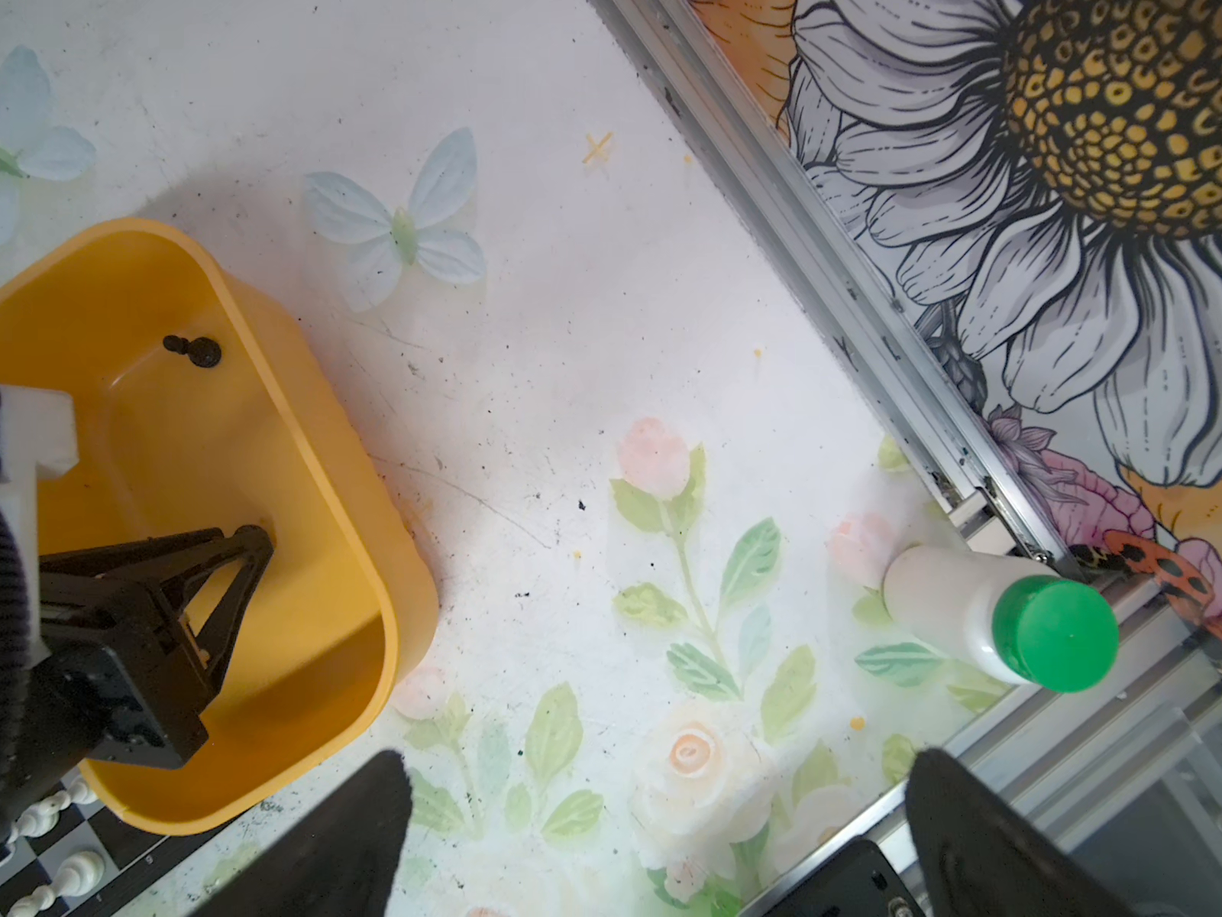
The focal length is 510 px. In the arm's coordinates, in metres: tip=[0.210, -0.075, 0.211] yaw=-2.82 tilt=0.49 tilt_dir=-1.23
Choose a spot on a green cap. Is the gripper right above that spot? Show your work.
Green cap: at (1057, 635)
Going straight down, the gripper lands at: (657, 584)
Offset right in the image ≈ 0.151 m
Offset up in the image ≈ -0.001 m
Image right, in the arm's axes = (cos(yaw), sin(yaw)) = (cos(-2.82), sin(-2.82)) = (-0.949, -0.316)
Image up, in the arm's axes = (-sin(yaw), cos(yaw)) = (0.316, -0.949)
Move = offset right × image right + offset up × image up = 0.151 × (-0.949, -0.316) + (-0.001) × (0.316, -0.949) = (-0.144, -0.047) m
Goal = tip + move = (0.210, -0.075) + (-0.144, -0.047) = (0.066, -0.122) m
Length of the move = √((-0.144)² + (-0.047)²) = 0.151 m
Lined up (within 0.02 m)? 0.151 ≥ 0.02, so no
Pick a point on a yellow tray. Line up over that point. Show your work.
Yellow tray: at (222, 447)
Going straight down, the gripper lands at: (657, 584)
Offset right in the image ≈ -0.250 m
Offset up in the image ≈ 0.076 m
Image right, in the arm's axes = (cos(yaw), sin(yaw)) = (cos(-2.82), sin(-2.82)) = (-0.949, -0.316)
Image up, in the arm's axes = (-sin(yaw), cos(yaw)) = (0.316, -0.949)
Move = offset right × image right + offset up × image up = -0.250 × (-0.949, -0.316) + 0.076 × (0.316, -0.949) = (0.261, 0.007) m
Goal = tip + move = (0.210, -0.075) + (0.261, 0.007) = (0.471, -0.068) m
Length of the move = √(0.261² + 0.007²) = 0.261 m
Already lined up (within 0.02 m)? 0.261 ≥ 0.02, so no
